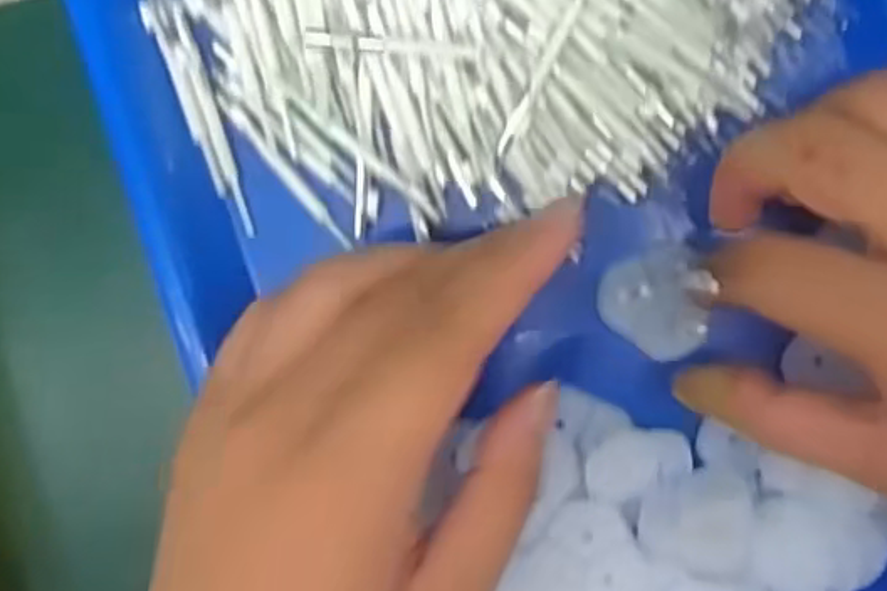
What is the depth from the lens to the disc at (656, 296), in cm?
30.5
